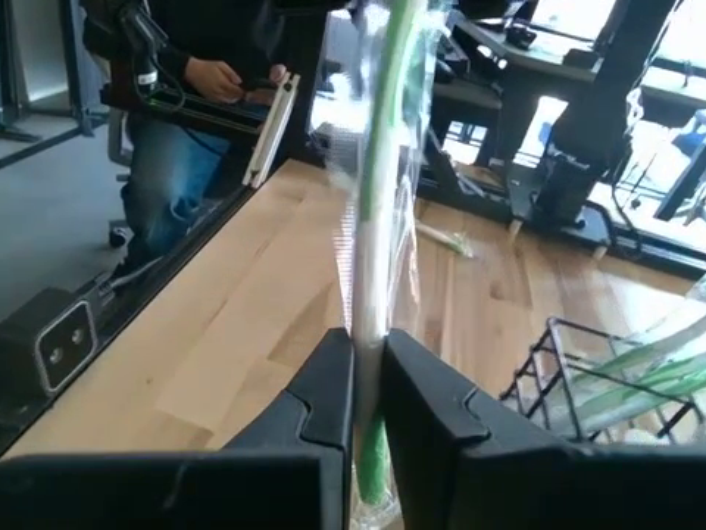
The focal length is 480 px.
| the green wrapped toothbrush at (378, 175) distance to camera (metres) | 0.096 |
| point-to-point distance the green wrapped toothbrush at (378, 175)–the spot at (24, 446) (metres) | 0.259 |
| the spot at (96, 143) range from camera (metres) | 2.206 |
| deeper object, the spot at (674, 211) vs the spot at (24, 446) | spot at (674, 211) |
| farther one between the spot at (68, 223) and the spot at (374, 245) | spot at (68, 223) |
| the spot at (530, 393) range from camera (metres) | 0.298 |
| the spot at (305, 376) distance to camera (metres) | 0.078 |
